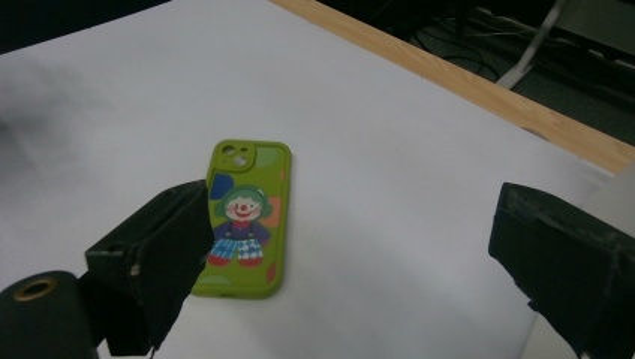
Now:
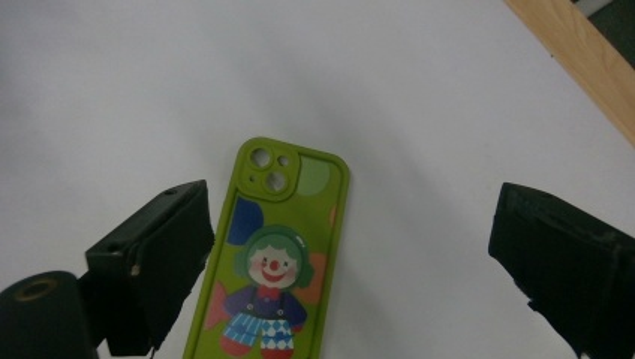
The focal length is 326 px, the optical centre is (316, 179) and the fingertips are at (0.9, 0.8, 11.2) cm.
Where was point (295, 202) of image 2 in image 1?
[255, 171]
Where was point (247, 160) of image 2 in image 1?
[220, 152]
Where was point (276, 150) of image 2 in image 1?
[239, 145]
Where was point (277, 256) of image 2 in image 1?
[245, 202]
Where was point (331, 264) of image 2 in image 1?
[286, 202]
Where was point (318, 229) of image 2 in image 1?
[272, 183]
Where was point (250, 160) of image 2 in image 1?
[222, 152]
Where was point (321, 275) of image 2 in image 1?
[278, 210]
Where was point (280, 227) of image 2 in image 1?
[245, 185]
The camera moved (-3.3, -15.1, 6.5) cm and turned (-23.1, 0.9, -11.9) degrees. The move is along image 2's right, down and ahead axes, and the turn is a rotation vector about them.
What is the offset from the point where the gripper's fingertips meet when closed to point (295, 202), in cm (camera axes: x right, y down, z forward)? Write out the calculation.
Same point in image 1: (255, 171)
Lens distortion: small
With the camera's turn undone = (255, 171) rotated by (23.1, -0.9, 11.9) degrees = (261, 16)
Parallax in y = 16 − 202 = -186 px
Pixels from centre = 16 − 179 = -163 px
Depth = (focal length × move down − pixels from centre × move ahead) ÷ parallax = (326 × (-15.1) − (-163) × 6.5) ÷ (-186) = (-4922.6 − (-1059.5)) ÷ (-186) = -3863.1 ÷ (-186) = 20.8 cm
Right of the camera = (x − centre x) × depth ÷ focal length = (295 − 316) × 20.8 ÷ 326 = -1.3 cm
Down from the camera = (y − centre y) × depth ÷ focal length = (202 − 179) × 20.8 ÷ 326 = 1.5 cm
From the fingertips = (right, down, depth) − fingertips = (-1.3, 1.5, 20.8) − (0.9, 0.8, 11.2) = (-2.2, 0.7, 9.6) cm
Between the fingers? no
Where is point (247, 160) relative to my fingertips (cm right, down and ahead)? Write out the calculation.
Same point in image 1: (220, 152)
Lens distortion: small
With the camera's turn undone = (220, 152) rotated by (23.1, -0.9, 11.9) degrees = (224, -17)
Parallax in y = -17 − 160 = -177 px
Pixels from centre = -17 − 179 = -196 px
Depth = (focal length × move down − pixels from centre × move ahead) ÷ parallax = (326 × (-15.1) − (-196) × 6.5) ÷ (-177) = (-4922.6 − (-1274)) ÷ (-177) = -3648.6 ÷ (-177) = 20.6 cm
Right of the camera = (x − centre x) × depth ÷ focal length = (247 − 316) × 20.6 ÷ 326 = -4.4 cm
Down from the camera = (y − centre y) × depth ÷ focal length = (160 − 179) × 20.6 ÷ 326 = -1.2 cm
From the fingertips = (right, down, depth) − fingertips = (-4.4, -1.2, 20.6) − (0.9, 0.8, 11.2) = (-5.3, -2.0, 9.4) cm
Between the fingers? no
